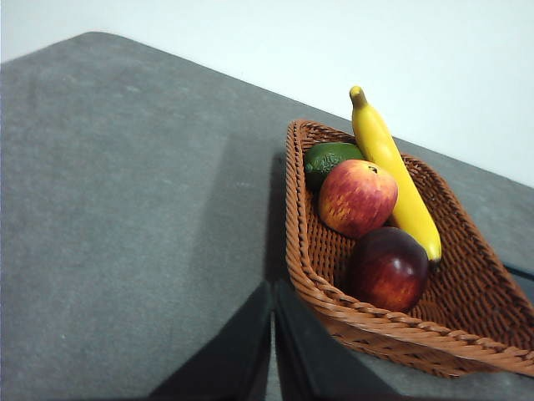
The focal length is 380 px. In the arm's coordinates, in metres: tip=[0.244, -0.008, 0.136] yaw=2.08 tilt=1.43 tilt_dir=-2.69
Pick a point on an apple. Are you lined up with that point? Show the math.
Apple: pixel (359, 192)
Where the gripper would land if lowered straight down: below the image
Offset right in the image ≈ 0.094 m
Offset up in the image ≈ 0.201 m
Image right, in the arm's axes = (cos(yaw), sin(yaw)) = (cos(2.08), sin(2.08)) = (-0.487, 0.873)
Image up, in the arm's axes = (-sin(yaw), cos(yaw)) = (-0.873, -0.487)
Move = offset right * image right + offset up * image up = 0.094 * (-0.487, 0.873) + 0.201 * (-0.873, -0.487) = (-0.221, -0.016) m
Goal = tip + move = (0.244, -0.008) + (-0.221, -0.016) = (0.023, -0.024) m
Distance to move = sqrt((-0.221)^2 + (-0.016)^2) = 0.222 m
Lined up (within 0.02 m)? 0.222 >= 0.02, so no
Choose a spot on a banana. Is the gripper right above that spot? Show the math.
Banana: pixel (410, 216)
Where the gripper would land if lowered straight down: below the image
Offset right in the image ≈ 0.164 m
Offset up in the image ≈ 0.226 m
Image right, in the arm's axes = (cos(yaw), sin(yaw)) = (cos(2.08), sin(2.08)) = (-0.487, 0.873)
Image up, in the arm's axes = (-sin(yaw), cos(yaw)) = (-0.873, -0.487)
Move = offset right * image right + offset up * image up = 0.164 * (-0.487, 0.873) + 0.226 * (-0.873, -0.487) = (-0.277, 0.033) m
Goal = tip + move = (0.244, -0.008) + (-0.277, 0.033) = (-0.033, 0.025) m
Distance to move = sqrt((-0.277)^2 + 0.033^2) = 0.279 m
Lined up (within 0.02 m)? 0.279 >= 0.02, so no
